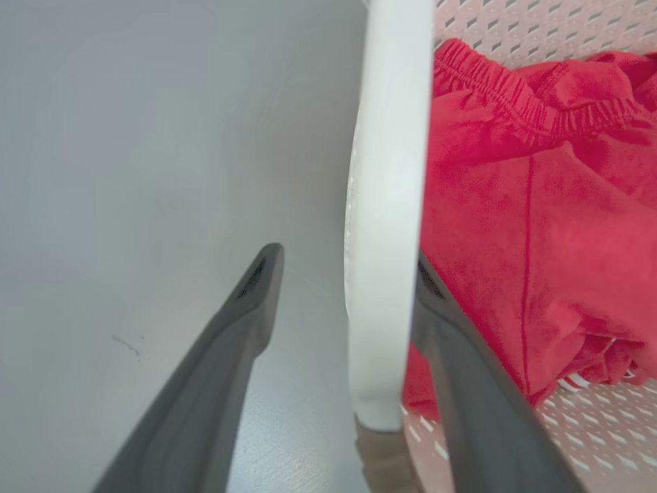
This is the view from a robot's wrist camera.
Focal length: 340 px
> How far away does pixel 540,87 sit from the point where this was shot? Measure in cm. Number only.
15.8
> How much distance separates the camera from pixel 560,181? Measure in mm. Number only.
119
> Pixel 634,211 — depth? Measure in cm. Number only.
11.0
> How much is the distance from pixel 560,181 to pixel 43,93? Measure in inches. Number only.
10.1
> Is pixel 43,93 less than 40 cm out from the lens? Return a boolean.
true
